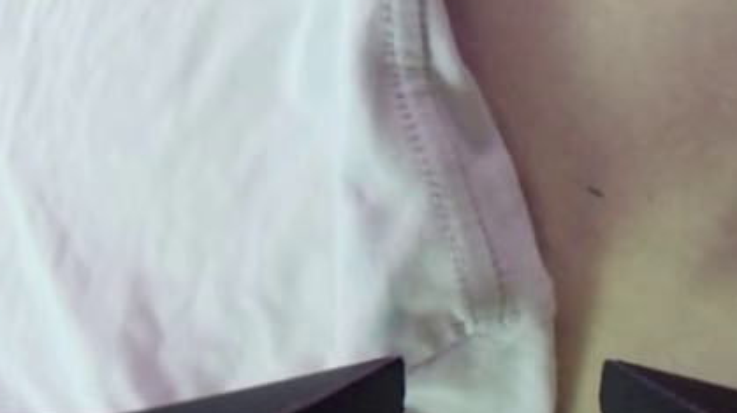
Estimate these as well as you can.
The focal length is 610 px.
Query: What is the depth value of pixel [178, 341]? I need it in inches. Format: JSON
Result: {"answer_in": 7.3}
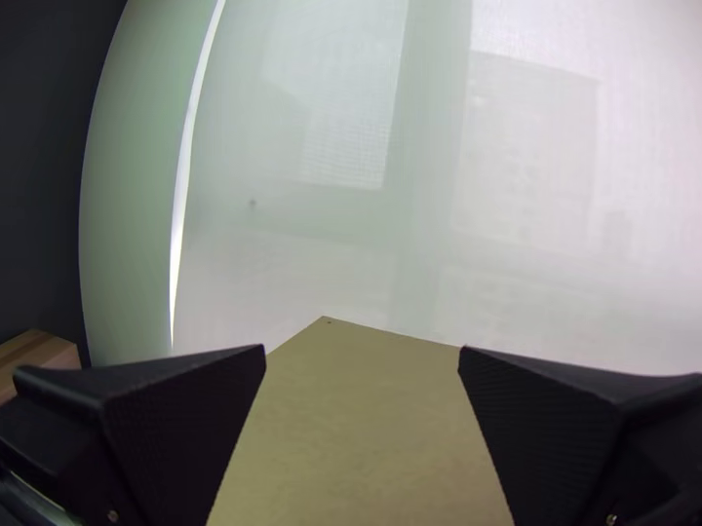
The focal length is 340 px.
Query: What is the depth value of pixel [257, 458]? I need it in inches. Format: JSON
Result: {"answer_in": 9.5}
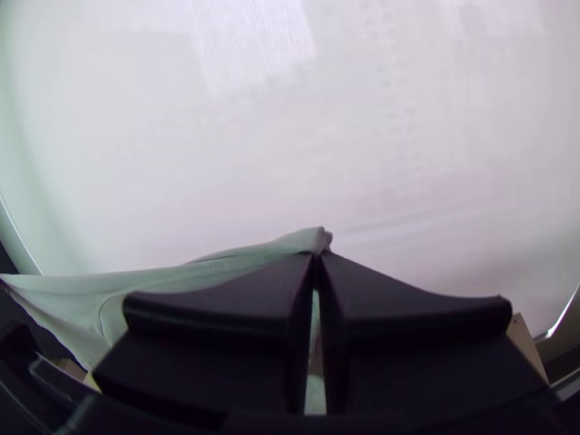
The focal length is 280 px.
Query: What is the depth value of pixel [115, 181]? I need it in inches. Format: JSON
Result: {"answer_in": 17.6}
